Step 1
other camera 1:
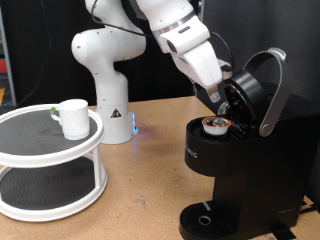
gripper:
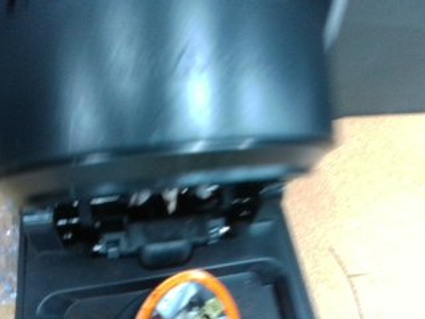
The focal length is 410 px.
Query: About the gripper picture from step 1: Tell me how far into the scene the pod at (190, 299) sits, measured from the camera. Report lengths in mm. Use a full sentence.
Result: Along the camera's viewing axis, the pod at (190, 299) is 153 mm out.
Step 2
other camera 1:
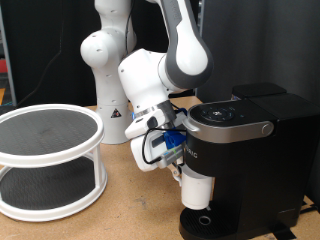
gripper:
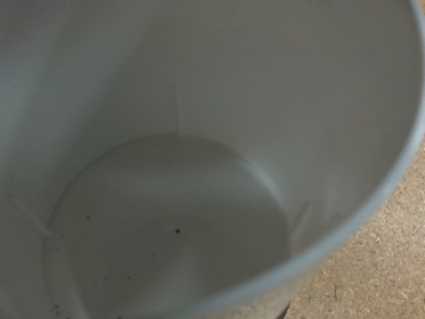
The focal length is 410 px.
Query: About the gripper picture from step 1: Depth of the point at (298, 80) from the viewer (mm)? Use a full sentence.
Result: From where the picture was taken, the point at (298, 80) is about 98 mm away.
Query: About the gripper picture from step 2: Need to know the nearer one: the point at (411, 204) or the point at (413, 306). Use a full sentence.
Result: Checking the point at (411, 204) against the point at (413, 306), the one with less depth is the point at (413, 306).
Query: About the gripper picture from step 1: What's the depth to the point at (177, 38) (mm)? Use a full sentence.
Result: The z-distance from the camera to the point at (177, 38) is 86 mm.
